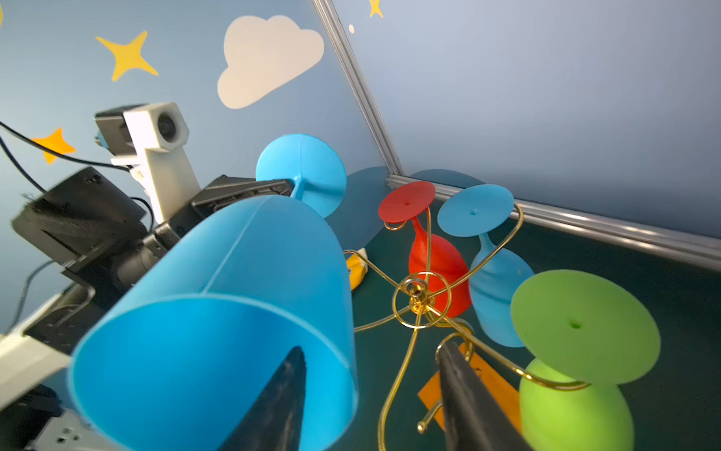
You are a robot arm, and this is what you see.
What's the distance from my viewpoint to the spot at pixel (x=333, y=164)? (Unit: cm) 22.4 cm
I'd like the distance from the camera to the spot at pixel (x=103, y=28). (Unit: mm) 510 mm
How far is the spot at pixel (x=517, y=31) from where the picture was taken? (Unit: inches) 16.5 in
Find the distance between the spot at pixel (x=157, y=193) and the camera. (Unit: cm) 21.9 cm
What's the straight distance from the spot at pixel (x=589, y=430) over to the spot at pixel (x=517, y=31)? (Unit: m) 0.494 m
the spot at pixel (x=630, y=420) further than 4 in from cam yes
